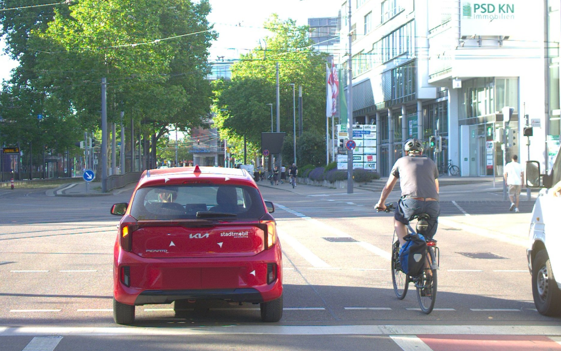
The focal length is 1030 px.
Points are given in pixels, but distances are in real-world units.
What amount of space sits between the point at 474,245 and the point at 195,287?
11.9 meters

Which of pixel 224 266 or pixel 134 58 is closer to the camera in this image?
pixel 224 266

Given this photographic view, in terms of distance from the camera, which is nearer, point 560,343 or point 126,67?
point 560,343

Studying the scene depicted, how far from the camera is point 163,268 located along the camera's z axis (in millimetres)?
9163

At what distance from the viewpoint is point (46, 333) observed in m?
9.36

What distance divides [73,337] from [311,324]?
2.27 m

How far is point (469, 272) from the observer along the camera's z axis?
14.9 meters

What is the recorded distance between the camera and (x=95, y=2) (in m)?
63.0

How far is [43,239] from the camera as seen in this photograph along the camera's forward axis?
21957 mm

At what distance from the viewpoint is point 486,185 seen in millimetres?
60040

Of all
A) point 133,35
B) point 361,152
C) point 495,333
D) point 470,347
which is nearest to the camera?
point 470,347

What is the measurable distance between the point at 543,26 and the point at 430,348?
198 ft

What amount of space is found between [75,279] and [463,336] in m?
6.06

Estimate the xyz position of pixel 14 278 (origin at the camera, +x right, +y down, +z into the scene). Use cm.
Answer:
(-353, 136, 1375)

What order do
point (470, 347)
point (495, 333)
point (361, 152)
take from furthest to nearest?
point (361, 152) → point (495, 333) → point (470, 347)

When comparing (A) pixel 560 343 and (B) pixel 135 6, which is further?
(B) pixel 135 6

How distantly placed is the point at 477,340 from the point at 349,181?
190 ft

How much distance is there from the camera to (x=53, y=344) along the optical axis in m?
8.79

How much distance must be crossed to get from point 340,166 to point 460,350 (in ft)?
209

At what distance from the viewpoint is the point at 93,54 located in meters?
63.4

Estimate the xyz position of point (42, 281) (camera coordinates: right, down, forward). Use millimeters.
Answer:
(-3093, 1372, 13433)

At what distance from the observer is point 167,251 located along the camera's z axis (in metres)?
9.20

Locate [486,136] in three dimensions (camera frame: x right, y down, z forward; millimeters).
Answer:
(13986, -2587, 70083)
